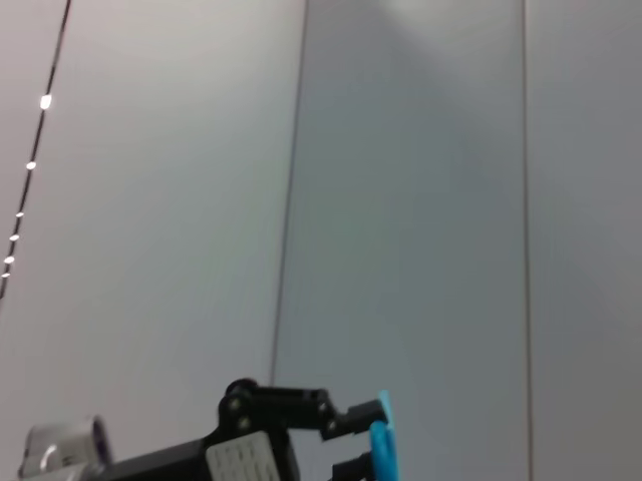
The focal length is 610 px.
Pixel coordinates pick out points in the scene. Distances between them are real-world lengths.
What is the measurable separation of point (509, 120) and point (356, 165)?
235 mm

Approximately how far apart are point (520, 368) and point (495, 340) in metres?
0.038

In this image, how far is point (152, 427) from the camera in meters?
0.748

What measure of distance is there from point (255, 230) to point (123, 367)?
0.262 m

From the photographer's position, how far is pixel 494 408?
1.846ft

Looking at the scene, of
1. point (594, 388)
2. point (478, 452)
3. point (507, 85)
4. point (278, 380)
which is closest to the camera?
point (594, 388)

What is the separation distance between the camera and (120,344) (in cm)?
74.7

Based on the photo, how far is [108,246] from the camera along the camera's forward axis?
765 mm

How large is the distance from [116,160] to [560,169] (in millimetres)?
541

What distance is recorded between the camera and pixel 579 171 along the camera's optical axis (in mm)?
554

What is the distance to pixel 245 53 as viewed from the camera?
0.934 metres

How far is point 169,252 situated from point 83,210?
0.381ft

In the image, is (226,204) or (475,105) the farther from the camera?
(226,204)

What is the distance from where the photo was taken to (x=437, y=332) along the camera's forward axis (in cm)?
63.6

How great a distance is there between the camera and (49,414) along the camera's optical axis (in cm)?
68.7

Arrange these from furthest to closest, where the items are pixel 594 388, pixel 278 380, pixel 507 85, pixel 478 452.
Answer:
pixel 278 380 → pixel 507 85 → pixel 478 452 → pixel 594 388

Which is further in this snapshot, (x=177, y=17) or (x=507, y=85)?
(x=177, y=17)

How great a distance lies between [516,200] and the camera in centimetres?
59.9

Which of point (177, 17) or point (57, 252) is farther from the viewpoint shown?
point (177, 17)

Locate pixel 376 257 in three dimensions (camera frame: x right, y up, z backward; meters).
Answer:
(0.060, -0.019, -0.738)

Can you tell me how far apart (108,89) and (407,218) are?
43.2cm

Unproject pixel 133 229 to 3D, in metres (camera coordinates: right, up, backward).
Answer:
(-0.250, 0.015, -0.787)

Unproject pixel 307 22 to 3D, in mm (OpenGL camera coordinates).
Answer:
(-33, 360, -1001)
